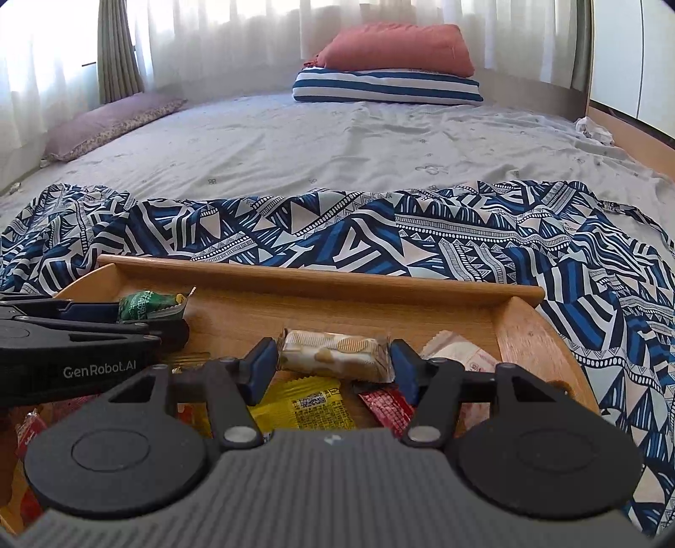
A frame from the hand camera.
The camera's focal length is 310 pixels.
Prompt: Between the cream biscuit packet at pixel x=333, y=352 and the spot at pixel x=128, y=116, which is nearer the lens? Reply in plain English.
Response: Checking the spot at pixel x=128, y=116 against the cream biscuit packet at pixel x=333, y=352, the one with less depth is the cream biscuit packet at pixel x=333, y=352.

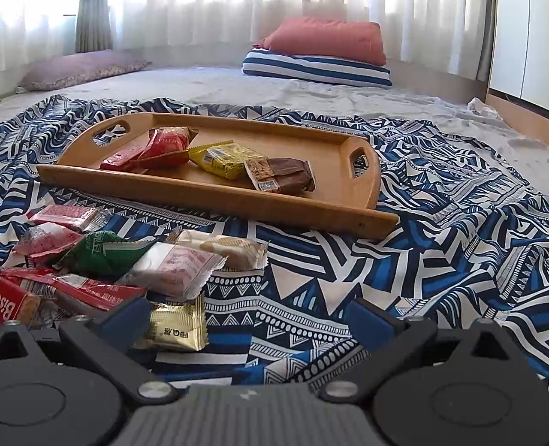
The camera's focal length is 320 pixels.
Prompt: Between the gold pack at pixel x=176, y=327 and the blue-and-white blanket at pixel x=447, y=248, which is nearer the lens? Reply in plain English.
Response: Checking the blue-and-white blanket at pixel x=447, y=248 against the gold pack at pixel x=176, y=327, the one with less depth is the gold pack.

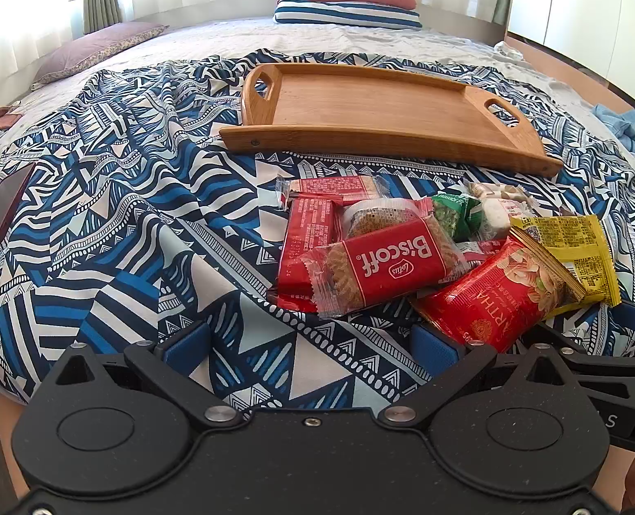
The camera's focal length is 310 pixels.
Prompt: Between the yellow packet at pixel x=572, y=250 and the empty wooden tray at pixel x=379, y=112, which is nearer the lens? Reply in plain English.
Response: Checking the empty wooden tray at pixel x=379, y=112 against the yellow packet at pixel x=572, y=250, the one with less depth is the yellow packet.

